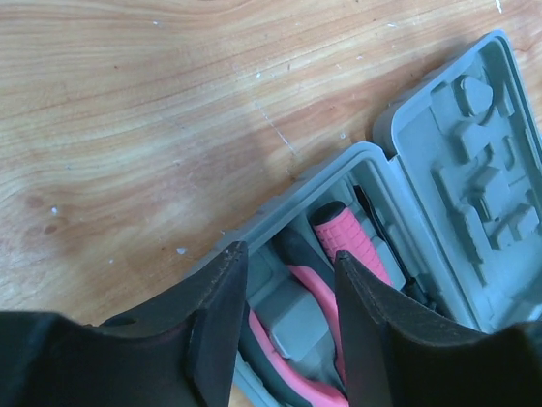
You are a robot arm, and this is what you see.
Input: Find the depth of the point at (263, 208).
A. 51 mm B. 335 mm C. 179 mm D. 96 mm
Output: C
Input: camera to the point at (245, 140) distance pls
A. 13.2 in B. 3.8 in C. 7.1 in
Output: C
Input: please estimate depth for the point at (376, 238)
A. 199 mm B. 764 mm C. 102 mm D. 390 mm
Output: A
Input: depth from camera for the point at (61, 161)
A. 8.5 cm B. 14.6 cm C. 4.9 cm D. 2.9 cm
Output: B
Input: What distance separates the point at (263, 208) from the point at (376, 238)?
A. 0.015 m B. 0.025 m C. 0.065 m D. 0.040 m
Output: C
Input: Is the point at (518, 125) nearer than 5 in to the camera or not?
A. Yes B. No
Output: B
